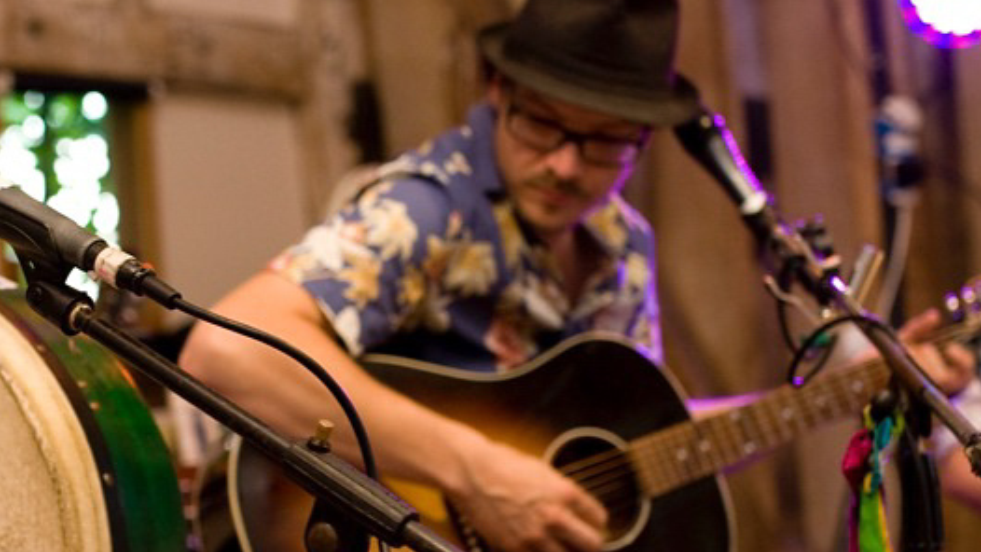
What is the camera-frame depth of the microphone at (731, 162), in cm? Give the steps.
Edge pixels: (678, 98), (792, 242)
True size across the line of sight ≈ 23.6 cm
Apparent size = sqrt((792 - 678)^2 + (242 - 98)^2) = 184 px
Focal length ≈ 1830 px
Depth = focal length * true size / apparent size = 1830 * 23.6 / 184 = 234.7 cm
